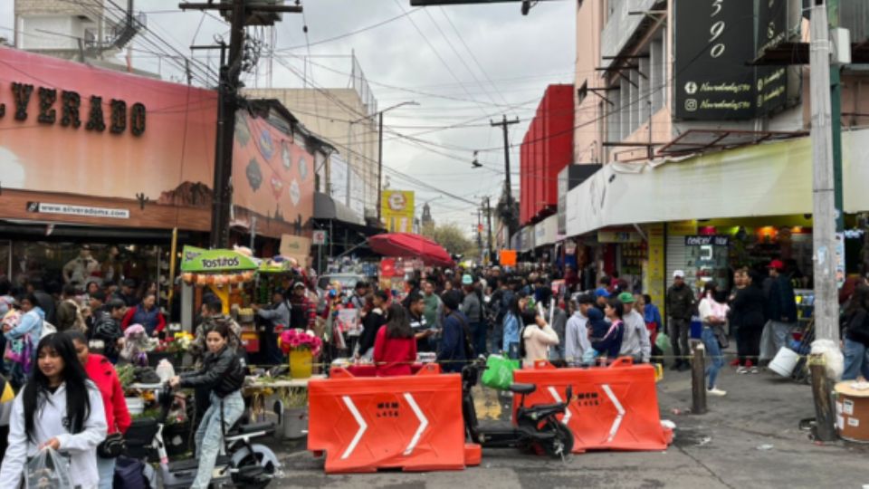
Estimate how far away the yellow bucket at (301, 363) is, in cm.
931.2
